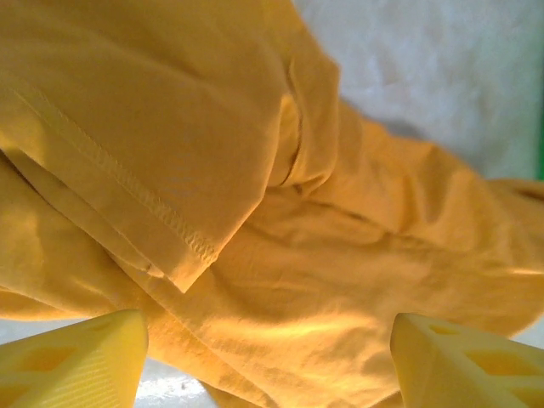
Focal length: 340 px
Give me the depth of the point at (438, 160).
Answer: roughly 0.264 m
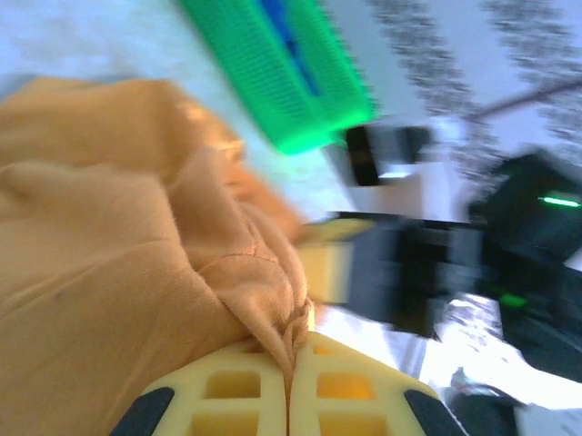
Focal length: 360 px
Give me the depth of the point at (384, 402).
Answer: roughly 0.060 m
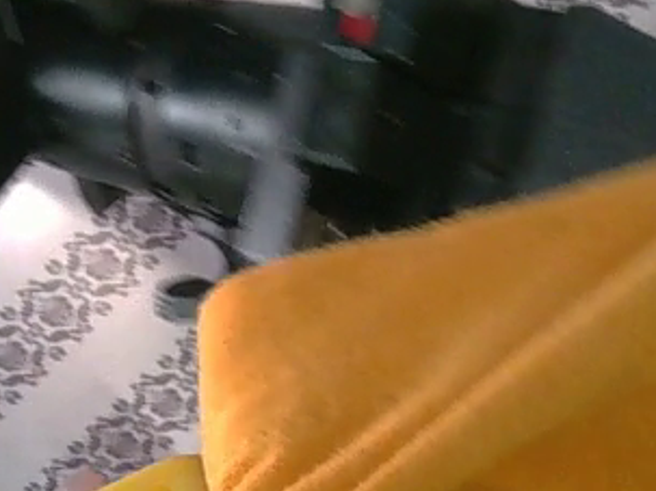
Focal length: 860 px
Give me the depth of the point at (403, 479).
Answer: roughly 0.073 m
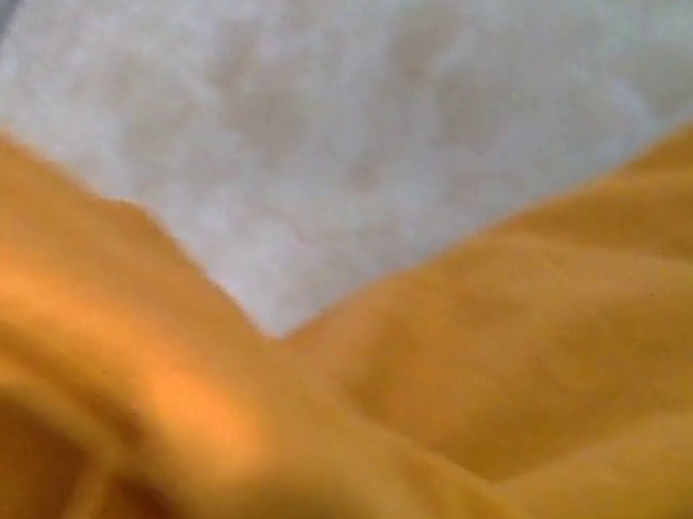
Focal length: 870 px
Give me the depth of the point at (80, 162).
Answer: roughly 0.557 m
